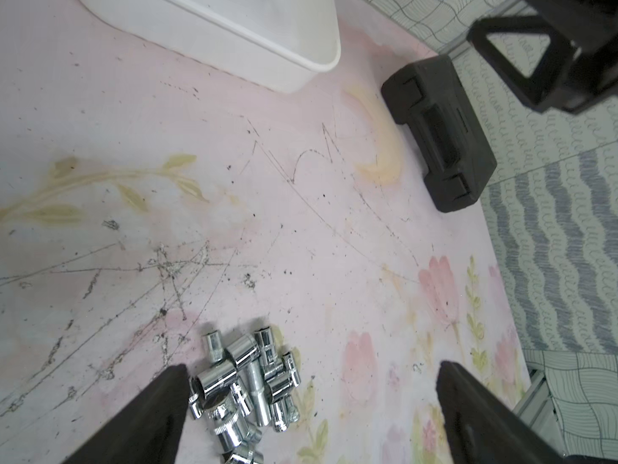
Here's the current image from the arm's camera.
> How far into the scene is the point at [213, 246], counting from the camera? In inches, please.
9.2 in
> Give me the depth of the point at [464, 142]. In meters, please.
0.452 m
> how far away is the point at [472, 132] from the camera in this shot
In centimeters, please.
48.7 cm
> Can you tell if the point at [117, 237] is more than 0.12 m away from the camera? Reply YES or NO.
YES
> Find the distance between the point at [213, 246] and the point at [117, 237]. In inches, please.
2.6 in
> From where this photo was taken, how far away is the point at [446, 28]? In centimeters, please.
62.2 cm
